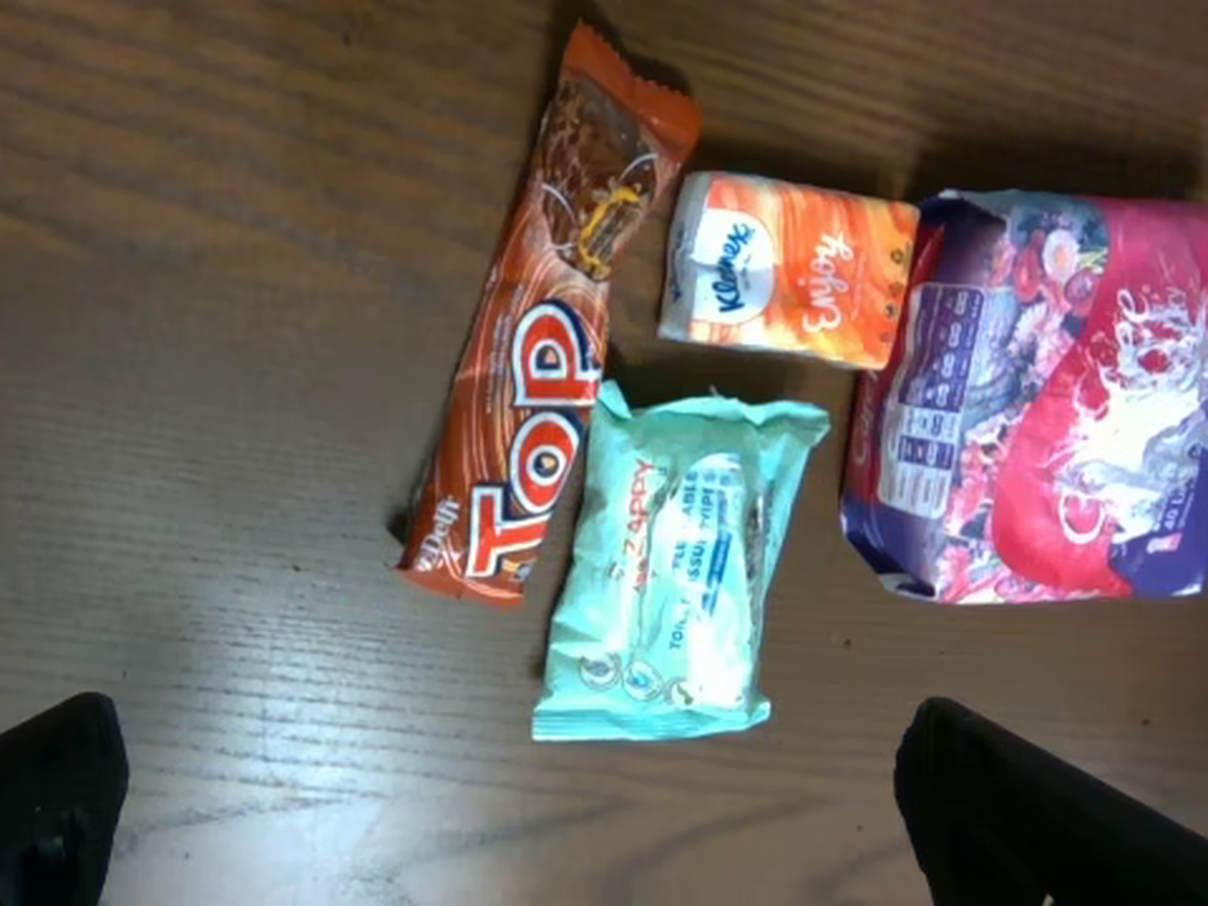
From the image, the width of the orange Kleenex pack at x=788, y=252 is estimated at 0.048 m.
